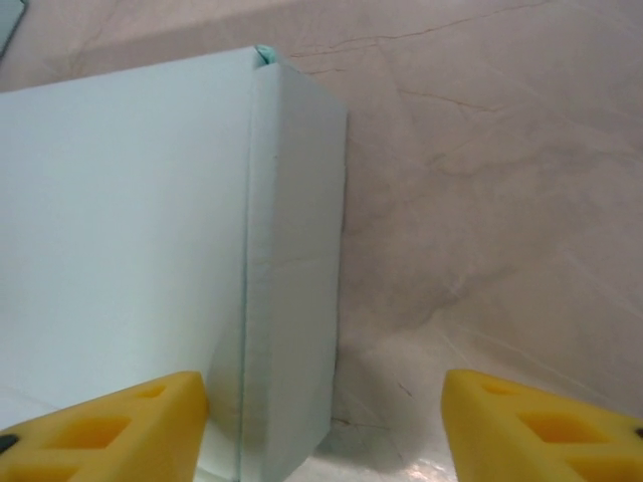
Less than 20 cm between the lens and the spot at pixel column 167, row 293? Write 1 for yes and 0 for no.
1
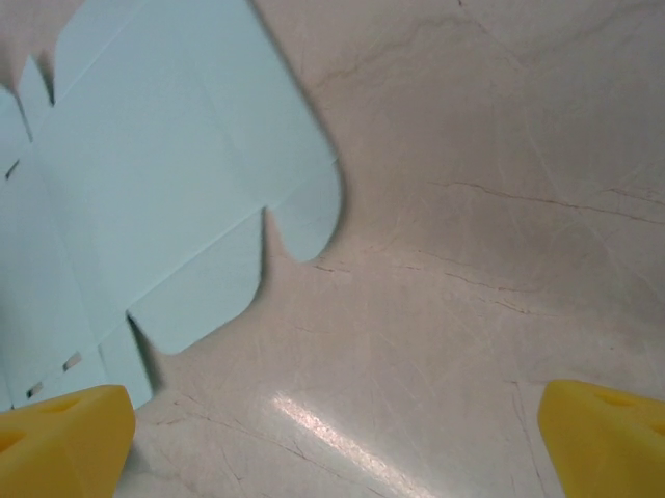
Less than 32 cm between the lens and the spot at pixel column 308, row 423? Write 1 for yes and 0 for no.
1
